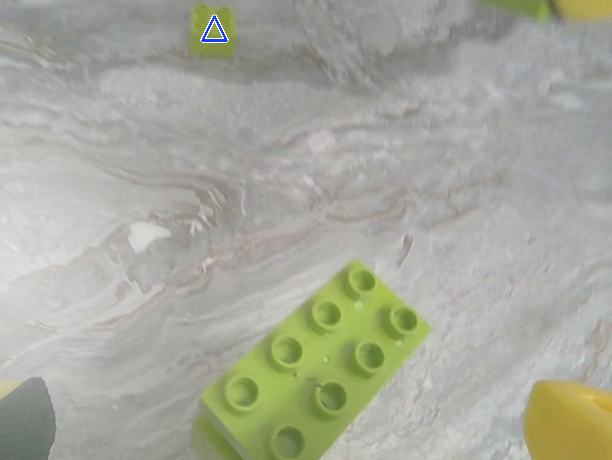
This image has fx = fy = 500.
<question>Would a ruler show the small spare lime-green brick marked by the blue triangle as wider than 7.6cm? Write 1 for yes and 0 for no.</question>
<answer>0</answer>
